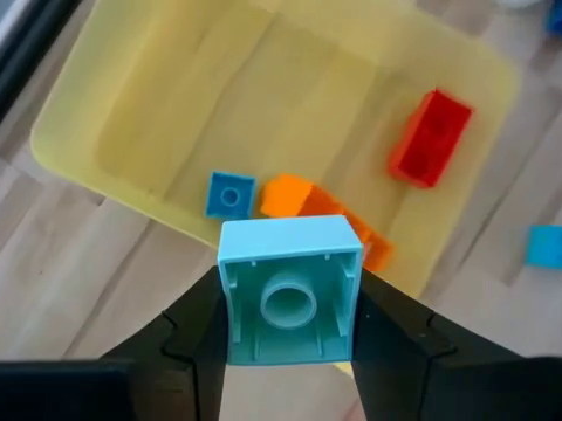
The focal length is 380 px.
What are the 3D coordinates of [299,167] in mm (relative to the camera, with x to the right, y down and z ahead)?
(13, -33, 299)

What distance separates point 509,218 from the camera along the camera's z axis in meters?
0.318

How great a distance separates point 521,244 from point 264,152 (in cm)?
22.1

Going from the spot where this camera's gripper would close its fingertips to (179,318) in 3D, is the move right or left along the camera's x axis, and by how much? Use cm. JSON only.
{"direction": "left", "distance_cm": 2.1}

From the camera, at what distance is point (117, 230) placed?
11.16 inches

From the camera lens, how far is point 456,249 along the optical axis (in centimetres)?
31.3

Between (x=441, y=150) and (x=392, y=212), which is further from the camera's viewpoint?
(x=392, y=212)

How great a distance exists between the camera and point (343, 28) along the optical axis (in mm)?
303

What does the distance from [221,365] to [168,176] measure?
22.5 cm

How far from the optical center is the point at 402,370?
70mm

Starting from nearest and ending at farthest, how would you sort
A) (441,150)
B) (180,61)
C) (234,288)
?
(234,288) < (441,150) < (180,61)

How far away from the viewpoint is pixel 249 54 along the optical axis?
0.295 m

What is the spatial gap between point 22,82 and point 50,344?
0.202 m

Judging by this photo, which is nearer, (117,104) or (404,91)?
(117,104)

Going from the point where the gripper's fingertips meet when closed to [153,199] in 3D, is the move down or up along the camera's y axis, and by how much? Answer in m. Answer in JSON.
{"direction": "up", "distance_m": 0.029}

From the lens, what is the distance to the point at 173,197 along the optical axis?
289 mm

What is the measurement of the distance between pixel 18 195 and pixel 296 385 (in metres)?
0.262

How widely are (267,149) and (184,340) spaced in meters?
0.244

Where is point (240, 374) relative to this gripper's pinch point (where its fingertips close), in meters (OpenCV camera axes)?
(-0.033, 0.109, 0.184)

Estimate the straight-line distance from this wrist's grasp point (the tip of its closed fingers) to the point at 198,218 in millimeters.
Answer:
193

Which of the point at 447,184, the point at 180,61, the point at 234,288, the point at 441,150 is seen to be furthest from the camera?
the point at 447,184

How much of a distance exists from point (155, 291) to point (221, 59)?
7.41 inches

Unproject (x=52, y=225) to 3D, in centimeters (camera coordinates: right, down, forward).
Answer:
(-17.7, 1.1, 27.8)

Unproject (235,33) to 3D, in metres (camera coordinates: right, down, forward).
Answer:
(-0.036, -0.138, 0.294)

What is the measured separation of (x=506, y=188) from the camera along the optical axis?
318 millimetres

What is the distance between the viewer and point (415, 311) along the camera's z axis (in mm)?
77

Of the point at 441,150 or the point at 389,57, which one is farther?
the point at 389,57
